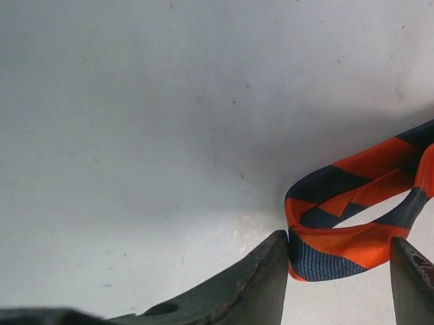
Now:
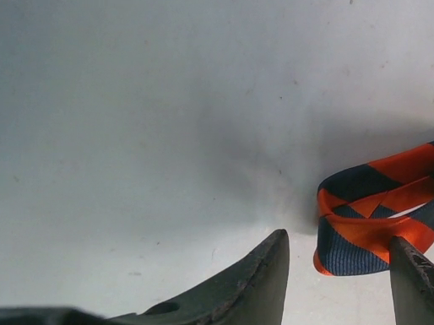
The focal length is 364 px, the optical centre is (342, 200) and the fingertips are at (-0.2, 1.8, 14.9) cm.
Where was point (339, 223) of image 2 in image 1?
[306, 234]
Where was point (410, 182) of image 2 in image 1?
[380, 177]
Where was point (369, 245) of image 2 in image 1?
[341, 251]
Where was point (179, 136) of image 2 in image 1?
[133, 149]
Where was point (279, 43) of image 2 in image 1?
[224, 47]
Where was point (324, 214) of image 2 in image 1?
[291, 226]
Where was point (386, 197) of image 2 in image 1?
[356, 193]
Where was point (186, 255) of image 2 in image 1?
[155, 264]
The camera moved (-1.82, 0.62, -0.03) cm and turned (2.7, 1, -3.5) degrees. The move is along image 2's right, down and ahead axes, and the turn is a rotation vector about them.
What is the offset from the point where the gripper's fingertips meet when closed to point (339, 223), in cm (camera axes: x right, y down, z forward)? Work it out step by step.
Same point in image 1: (306, 234)
Lens distortion: small
Without the rotation = (306, 234) rotated by (-2.7, -1, 3.5) degrees = (297, 249)
Disparity in x = 297 - 339 = -42 px
Pixels from centre = 297 - 342 = -45 px
Depth = (focal length × move right - pixels from centre × move ahead) / disparity = (364 × (-1.82) - (-45) × (-0.03)) / (-42) = (-662.48 - 1.35) / (-42) = -663.83 / (-42) = 15.8 cm
Right of the camera = (x - centre x) × depth / focal length = (339 - 342) × 15.8 / 364 = -0.1 cm
Down from the camera = (y - centre y) × depth / focal length = (223 - 200) × 15.8 / 364 = 1.0 cm
Offset = (right, down, depth) - fingertips = (-0.1, 1.0, 15.8) - (-0.2, 1.8, 14.9) = (0.1, -0.8, 0.9) cm
If I closed now, would that point be between the fingertips? maybe
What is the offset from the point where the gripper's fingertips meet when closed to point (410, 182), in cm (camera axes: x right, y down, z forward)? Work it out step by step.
Same point in image 1: (380, 177)
Lens distortion: small
Without the rotation = (380, 177) rotated by (-2.7, -1, 3.5) degrees = (374, 196)
Disparity in x = 374 - 410 = -36 px
Pixels from centre = 374 - 342 = 32 px
Depth = (focal length × move right - pixels from centre × move ahead) / disparity = (364 × (-1.82) - 32 × (-0.03)) / (-36) = (-662.48 - (-0.96)) / (-36) = -661.52 / (-36) = 18.4 cm
Right of the camera = (x - centre x) × depth / focal length = (410 - 342) × 18.4 / 364 = 3.4 cm
Down from the camera = (y - centre y) × depth / focal length = (182 - 200) × 18.4 / 364 = -0.9 cm
Offset = (right, down, depth) - fingertips = (3.4, -0.9, 18.4) - (-0.2, 1.8, 14.9) = (3.6, -2.7, 3.5) cm
If I closed now, would that point be between the fingertips? no
